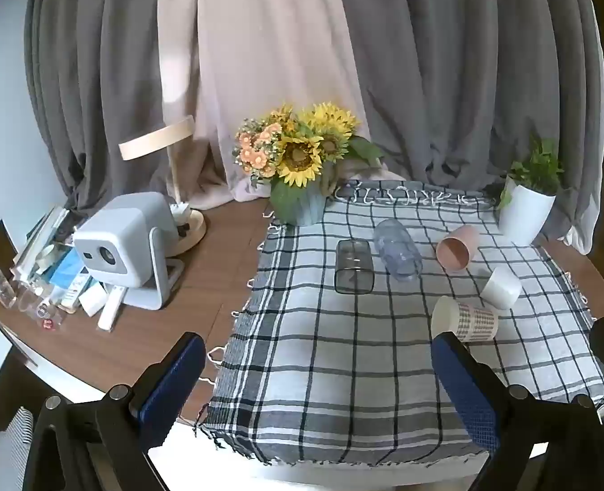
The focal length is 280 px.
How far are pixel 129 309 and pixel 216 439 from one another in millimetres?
321

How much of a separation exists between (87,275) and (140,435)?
2.200ft

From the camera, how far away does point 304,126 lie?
475 mm

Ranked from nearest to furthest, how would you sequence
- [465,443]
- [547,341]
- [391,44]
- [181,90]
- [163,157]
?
[465,443], [547,341], [391,44], [181,90], [163,157]

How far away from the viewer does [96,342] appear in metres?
0.400

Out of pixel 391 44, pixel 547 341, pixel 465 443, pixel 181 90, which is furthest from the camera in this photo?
pixel 181 90

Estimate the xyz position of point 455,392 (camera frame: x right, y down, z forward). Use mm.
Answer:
(53, 52, 76)

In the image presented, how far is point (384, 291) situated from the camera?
0.461m

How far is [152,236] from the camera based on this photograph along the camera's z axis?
1.376ft

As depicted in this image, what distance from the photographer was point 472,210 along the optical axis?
2.152 ft

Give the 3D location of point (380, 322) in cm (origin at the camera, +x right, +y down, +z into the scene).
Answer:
(12.3, 12.0, 41.0)

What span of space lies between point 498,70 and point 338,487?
1.026 metres

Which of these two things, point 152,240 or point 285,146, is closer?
point 152,240

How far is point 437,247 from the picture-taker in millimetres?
495

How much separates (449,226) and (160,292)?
2.130ft

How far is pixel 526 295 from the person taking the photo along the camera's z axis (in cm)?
40.3

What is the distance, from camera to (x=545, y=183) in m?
0.435

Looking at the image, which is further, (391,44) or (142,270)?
(391,44)

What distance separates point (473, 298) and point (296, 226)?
41.5 cm

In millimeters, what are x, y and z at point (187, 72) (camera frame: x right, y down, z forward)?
(-297, -438, 557)

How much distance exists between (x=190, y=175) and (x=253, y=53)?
39.1cm

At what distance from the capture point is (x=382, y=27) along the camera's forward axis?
44.8cm
